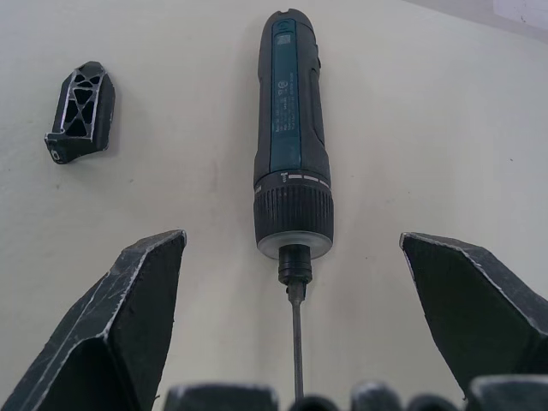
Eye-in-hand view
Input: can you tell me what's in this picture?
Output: a black and teal electric screwdriver with a long thin bit lies on an off-white surface near a small black plastic part, with dark gripper jaws at the edges.
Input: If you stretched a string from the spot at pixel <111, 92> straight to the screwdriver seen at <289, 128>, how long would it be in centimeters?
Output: Best guess: 10.8 centimetres.
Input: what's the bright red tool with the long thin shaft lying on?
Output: it's not red, it's black and teal, and it's on a pale surface
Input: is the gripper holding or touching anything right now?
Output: no, the jaws are open and there's nothing between them that they're gripping.
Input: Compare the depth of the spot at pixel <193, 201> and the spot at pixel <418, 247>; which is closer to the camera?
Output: That's the spot at pixel <418, 247>.
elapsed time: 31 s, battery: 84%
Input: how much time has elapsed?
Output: 31 seconds have elapsed.
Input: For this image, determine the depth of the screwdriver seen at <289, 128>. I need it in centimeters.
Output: It's roughly 16.7 centimetres from the lens.
